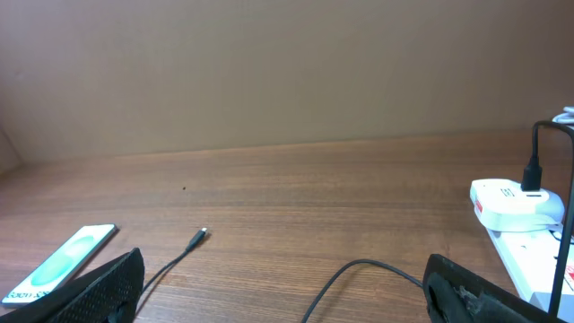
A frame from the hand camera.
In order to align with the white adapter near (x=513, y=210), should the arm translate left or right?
Right.
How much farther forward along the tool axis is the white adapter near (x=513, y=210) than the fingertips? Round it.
~7 inches.
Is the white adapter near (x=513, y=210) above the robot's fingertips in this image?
Yes.
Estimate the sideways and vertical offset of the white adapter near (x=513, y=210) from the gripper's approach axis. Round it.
9 inches right and 4 inches down.
